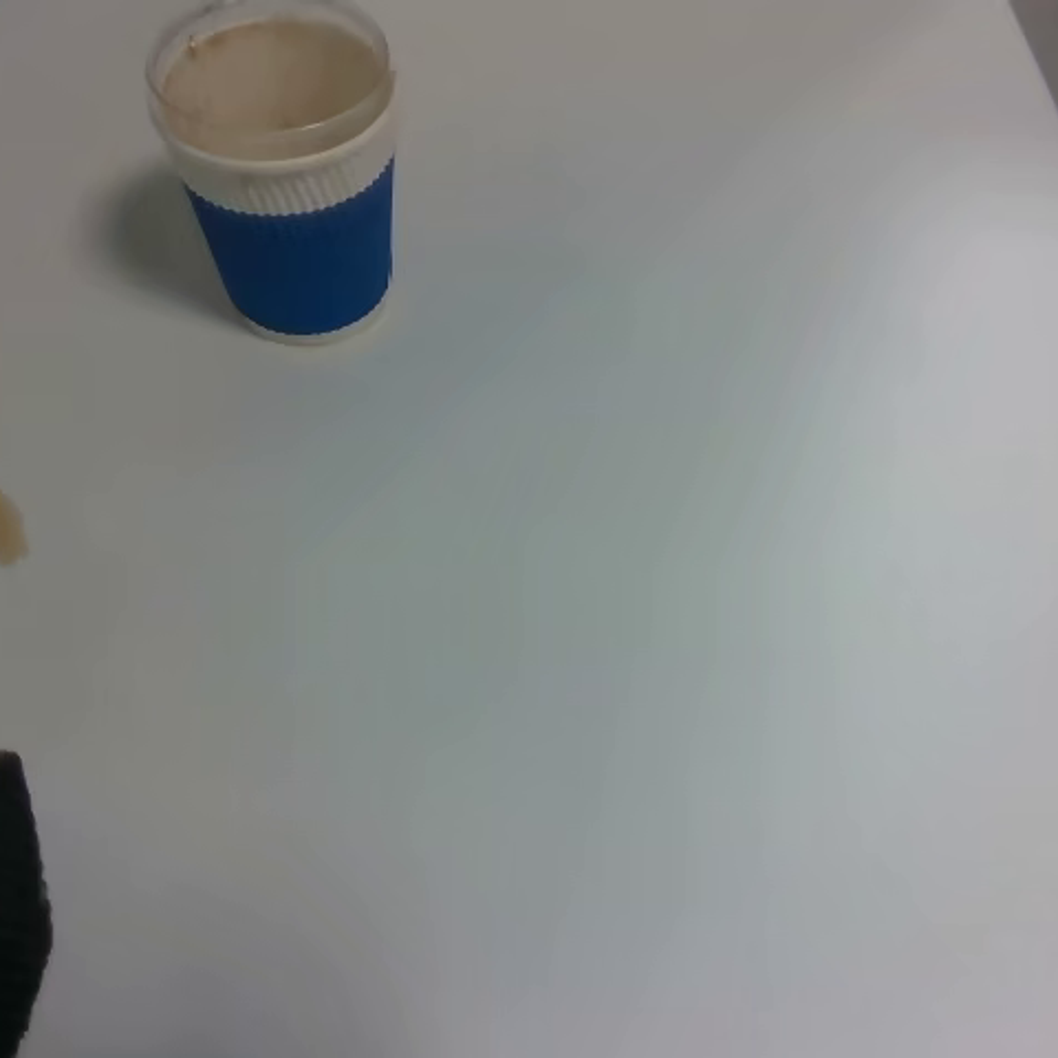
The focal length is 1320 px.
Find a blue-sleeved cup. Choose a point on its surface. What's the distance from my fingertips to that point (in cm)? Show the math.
Where the fingertips would meet: pixel (613, 878), depth ≈ 12.0 cm
Blue-sleeved cup: pixel (270, 89), depth ≈ 43.7 cm
Ahead = object depth - fingertip depth = 43.7 - 12.0 = 31.7 cm
Right of the fingertips ≈ -10.0 cm
Down from the fingertips ≈ -17.7 cm
Total distance = √(ahead² + right² + down²) = √(31.7² + (-10.0)² + (-17.7)²) = 37.7 cm
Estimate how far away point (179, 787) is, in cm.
35.7
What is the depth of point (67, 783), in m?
0.357
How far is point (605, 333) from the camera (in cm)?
46.8
